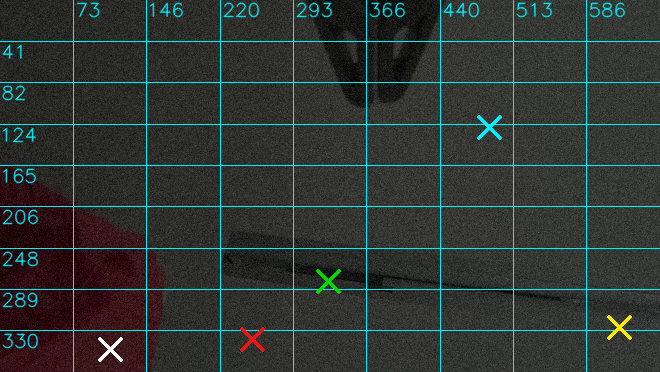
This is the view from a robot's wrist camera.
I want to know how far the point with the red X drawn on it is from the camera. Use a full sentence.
The point with the red X drawn on it appears at a camera distance of 67.0 centimetres.
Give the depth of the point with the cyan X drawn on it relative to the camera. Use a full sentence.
In this image, the depth of the point with the cyan X drawn on it is roughly 75.4 centimetres.
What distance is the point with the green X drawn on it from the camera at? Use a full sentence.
The depth of the point with the green X drawn on it is 69.1 centimetres.
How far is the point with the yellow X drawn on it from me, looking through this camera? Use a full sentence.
The point with the yellow X drawn on it lies at roughly 59.2 centimetres from the camera.
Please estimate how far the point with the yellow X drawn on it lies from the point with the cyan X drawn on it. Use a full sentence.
The straight-line distance between the point with the yellow X drawn on it and the point with the cyan X drawn on it is 35.0 centimetres.
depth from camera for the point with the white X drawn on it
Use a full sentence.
The distance from the camera to the point with the white X drawn on it is 15.9 centimetres.
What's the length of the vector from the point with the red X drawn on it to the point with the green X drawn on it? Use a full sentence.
The 3D distance between the point with the red X drawn on it and the point with the green X drawn on it comes to 12.9 centimetres.
